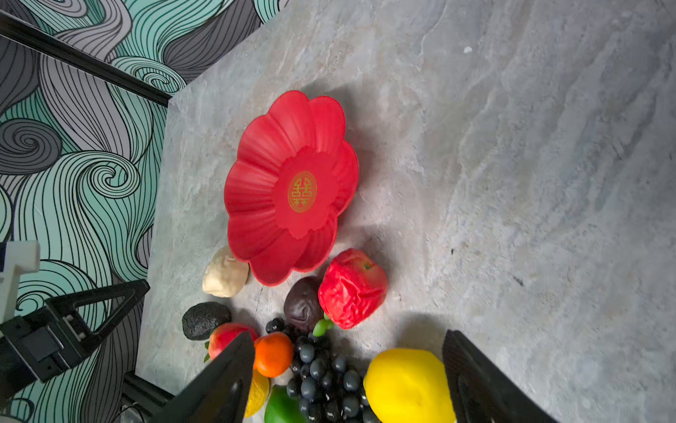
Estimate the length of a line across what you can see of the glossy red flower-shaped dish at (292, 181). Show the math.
Physical span ~ 24.7 cm
Edge pixels: (257, 278), (322, 96)
Span in the image = sqrt((322 - 257)**2 + (278 - 96)**2) = 193 px
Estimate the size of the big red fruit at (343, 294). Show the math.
Physical span ~ 7.0 cm
Edge pixels: (326, 312), (375, 263)
Span in the image = sqrt((375 - 326)**2 + (312 - 263)**2) = 69 px
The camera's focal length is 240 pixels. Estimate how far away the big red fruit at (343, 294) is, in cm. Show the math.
Distance = focal length * physical span / span in the image = 240 * 7.0 / 69 = 24.3 cm
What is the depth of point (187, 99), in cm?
65.6
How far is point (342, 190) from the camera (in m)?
0.313
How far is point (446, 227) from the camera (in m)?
0.254
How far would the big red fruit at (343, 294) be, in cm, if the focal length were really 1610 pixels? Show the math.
Distance = focal length * physical span / span in the image = 1610 * 7.0 / 69 = 163.3 cm
